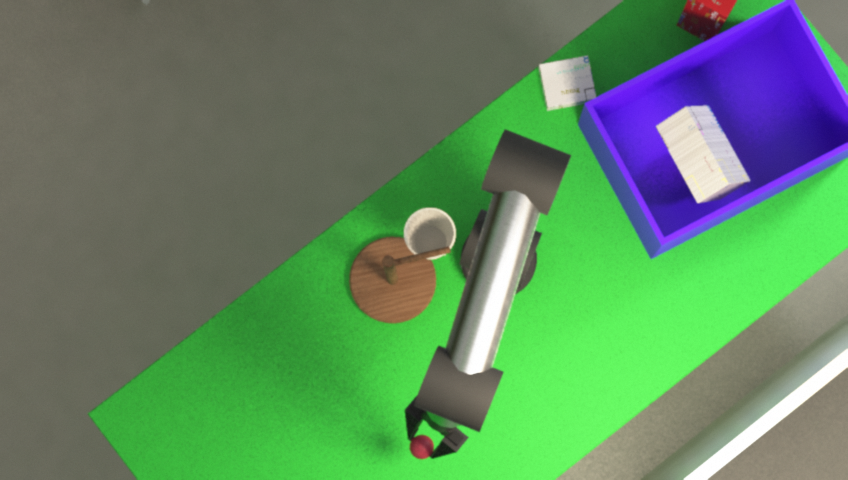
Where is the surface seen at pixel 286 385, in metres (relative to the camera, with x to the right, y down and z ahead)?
(-0.229, 0.242, 3.202)

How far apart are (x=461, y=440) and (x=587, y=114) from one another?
1.873ft

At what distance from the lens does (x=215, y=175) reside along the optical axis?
3893 mm

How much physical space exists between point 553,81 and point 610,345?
45.4cm

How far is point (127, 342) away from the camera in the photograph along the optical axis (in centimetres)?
384.7

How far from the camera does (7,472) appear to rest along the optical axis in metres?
3.814

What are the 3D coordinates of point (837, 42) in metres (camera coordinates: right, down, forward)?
(0.842, -0.402, 3.914)

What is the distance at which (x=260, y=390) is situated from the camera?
10.503ft

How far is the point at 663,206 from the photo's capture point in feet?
10.606

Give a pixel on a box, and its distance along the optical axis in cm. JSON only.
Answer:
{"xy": [702, 153], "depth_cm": 306.6}

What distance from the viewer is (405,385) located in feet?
10.496

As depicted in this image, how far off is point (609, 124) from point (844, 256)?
830 millimetres

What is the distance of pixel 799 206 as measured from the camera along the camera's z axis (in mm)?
3233

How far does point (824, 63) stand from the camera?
10.149 ft

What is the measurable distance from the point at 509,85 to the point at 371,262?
0.823m

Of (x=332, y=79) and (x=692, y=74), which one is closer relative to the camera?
(x=692, y=74)

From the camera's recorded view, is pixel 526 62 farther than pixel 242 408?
Yes

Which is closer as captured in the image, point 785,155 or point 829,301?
point 785,155
